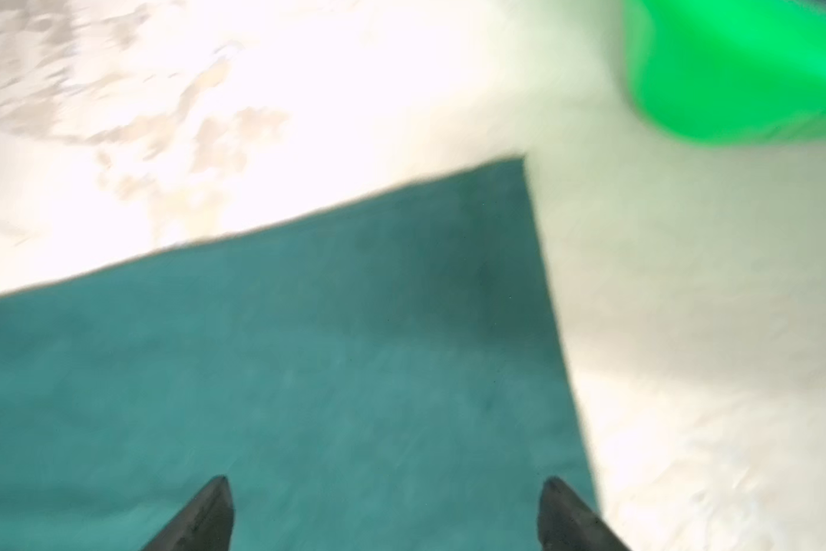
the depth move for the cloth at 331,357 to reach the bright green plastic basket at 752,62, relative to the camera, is closer
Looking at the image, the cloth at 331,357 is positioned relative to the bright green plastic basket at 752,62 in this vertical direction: down.
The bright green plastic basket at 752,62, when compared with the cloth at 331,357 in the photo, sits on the right.
